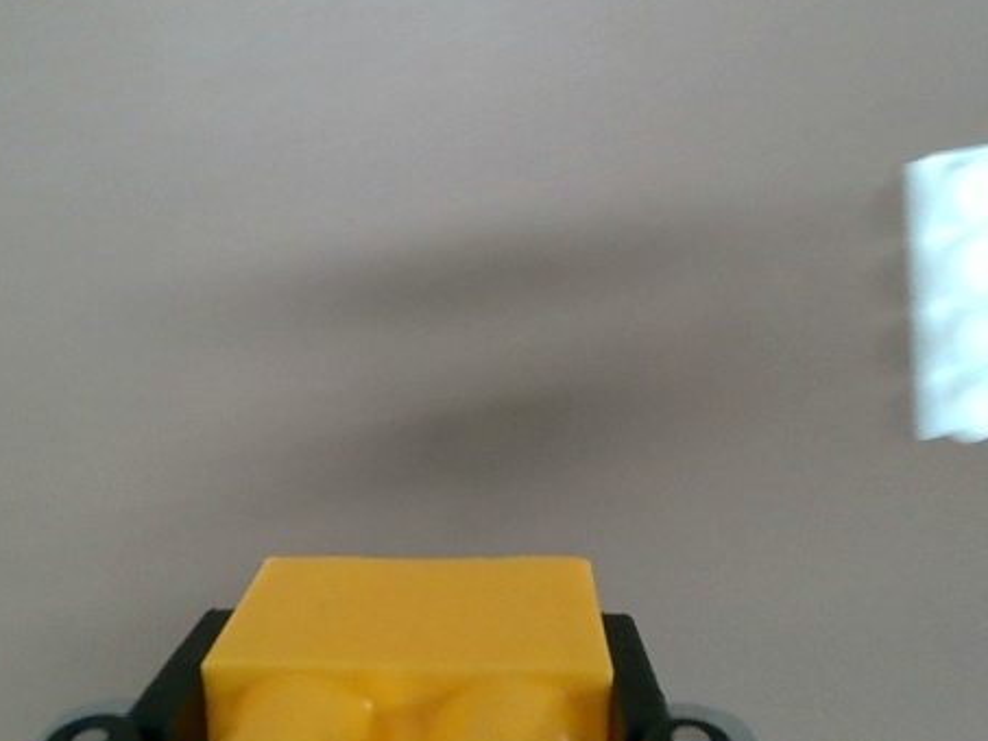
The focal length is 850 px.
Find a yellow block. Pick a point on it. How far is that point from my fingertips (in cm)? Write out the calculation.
Where the fingertips would meet: pixel (418, 649), depth ≈ 16.4 cm
Yellow block: pixel (400, 700), depth ≈ 12.1 cm
Ahead = object depth - fingertip depth = 12.1 - 16.4 = -4.3 cm
Right of the fingertips ≈ 0.0 cm
Down from the fingertips ≈ -0.9 cm
Total distance = √(ahead² + right² + down²) = √((-4.3)² + 0.0² + (-0.9)²) = 4.4 cm
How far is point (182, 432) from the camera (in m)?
0.377
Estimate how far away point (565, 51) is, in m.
0.334
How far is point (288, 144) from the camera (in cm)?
34.2
